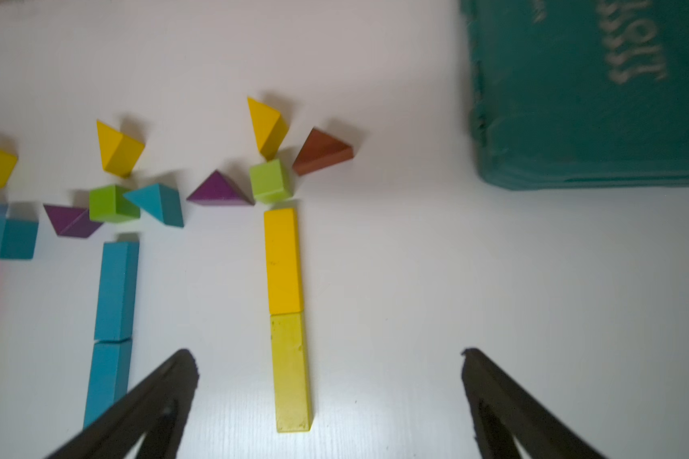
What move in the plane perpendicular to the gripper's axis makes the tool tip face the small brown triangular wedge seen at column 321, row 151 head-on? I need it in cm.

Left by 0.4 cm / up by 2.2 cm.

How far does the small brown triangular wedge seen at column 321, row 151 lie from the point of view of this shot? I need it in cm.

25.6 cm.

